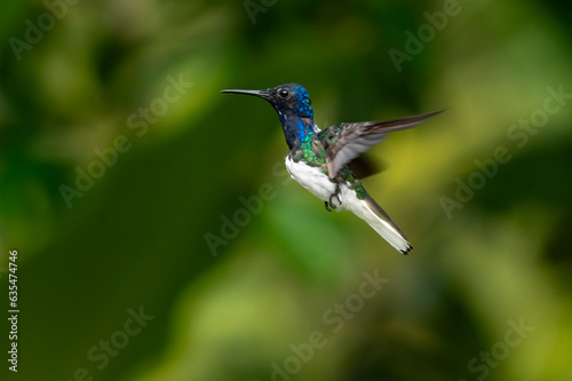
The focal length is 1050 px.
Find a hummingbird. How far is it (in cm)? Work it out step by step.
Location: (333, 155)
Edges: (271, 88), (411, 248)
Apparent size = √((411 − 271)² + (248 − 88)²) = 213 px
Actual size ≈ 8.6 cm
Distance from the camera = focal length × actual size ÷ apparent size = 1050 × 8.6 ÷ 213 = 42.4 cm
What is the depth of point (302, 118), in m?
0.436
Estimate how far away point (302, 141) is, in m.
0.429
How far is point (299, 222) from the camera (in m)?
0.490
